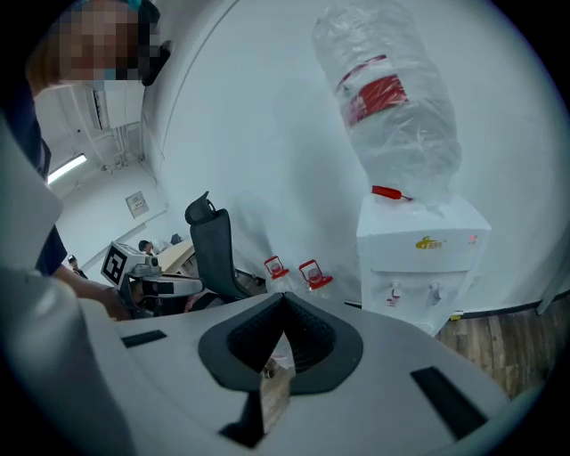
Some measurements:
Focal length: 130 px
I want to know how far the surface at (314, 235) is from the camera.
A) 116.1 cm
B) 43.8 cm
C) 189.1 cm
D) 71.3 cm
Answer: D) 71.3 cm
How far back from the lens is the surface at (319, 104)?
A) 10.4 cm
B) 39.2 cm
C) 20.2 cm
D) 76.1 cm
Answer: B) 39.2 cm
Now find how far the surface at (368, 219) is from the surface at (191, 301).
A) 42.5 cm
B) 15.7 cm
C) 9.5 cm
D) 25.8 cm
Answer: A) 42.5 cm
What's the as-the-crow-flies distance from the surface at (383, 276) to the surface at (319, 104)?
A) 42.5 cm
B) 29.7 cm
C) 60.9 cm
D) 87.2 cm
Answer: C) 60.9 cm
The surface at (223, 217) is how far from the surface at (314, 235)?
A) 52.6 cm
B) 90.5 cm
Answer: A) 52.6 cm
